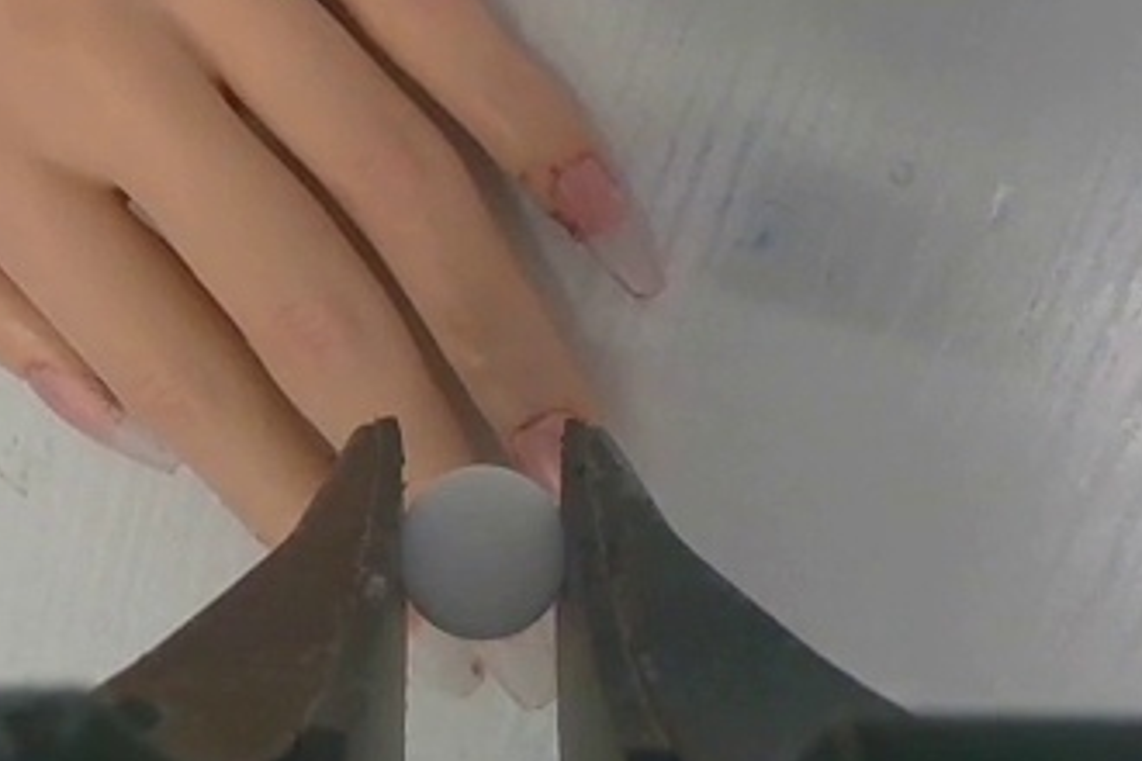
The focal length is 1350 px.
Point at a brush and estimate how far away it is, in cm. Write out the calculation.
Pixel: (482, 548)
Edge pixels: (482, 465), (482, 641)
Apparent size = 641 − 465 = 176 px
True size ≈ 1.6 cm
Depth = focal length × true size / apparent size = 1350 × 1.6 / 176 = 12.3 cm
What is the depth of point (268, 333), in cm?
16.5
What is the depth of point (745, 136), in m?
0.169
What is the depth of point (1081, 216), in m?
0.158
